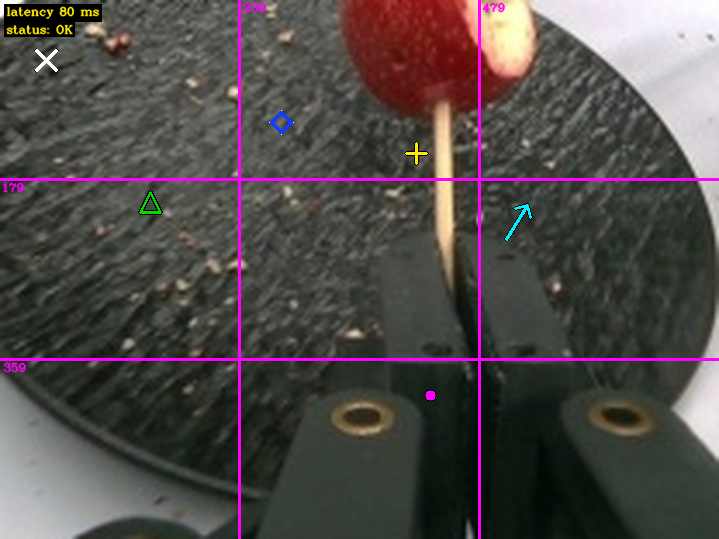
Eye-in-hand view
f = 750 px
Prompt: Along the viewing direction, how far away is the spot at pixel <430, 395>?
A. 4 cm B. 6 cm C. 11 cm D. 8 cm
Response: D

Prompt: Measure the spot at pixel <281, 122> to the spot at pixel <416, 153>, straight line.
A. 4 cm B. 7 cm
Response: A

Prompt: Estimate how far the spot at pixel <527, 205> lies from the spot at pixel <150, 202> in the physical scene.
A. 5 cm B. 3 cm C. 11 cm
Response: C

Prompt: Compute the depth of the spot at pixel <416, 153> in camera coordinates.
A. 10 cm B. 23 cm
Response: B

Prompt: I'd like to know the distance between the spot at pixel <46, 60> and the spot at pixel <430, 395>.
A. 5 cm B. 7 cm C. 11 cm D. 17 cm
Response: D

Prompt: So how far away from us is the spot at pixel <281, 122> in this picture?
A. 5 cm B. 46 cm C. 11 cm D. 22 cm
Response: D

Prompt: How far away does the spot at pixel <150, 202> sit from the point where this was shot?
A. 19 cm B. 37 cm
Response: A

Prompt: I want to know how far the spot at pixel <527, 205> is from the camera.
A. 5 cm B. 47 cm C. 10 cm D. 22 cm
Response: D

